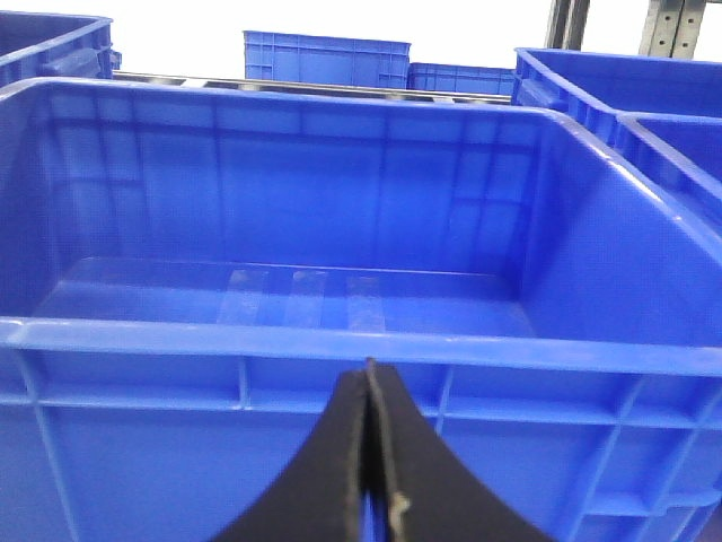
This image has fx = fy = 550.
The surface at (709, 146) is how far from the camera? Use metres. 0.465m
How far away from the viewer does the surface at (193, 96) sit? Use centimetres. 43.8cm
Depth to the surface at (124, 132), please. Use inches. 17.8in
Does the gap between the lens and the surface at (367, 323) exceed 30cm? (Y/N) Y
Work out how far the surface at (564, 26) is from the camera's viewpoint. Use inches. 59.1in
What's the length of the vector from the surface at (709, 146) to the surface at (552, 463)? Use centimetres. 37.2cm
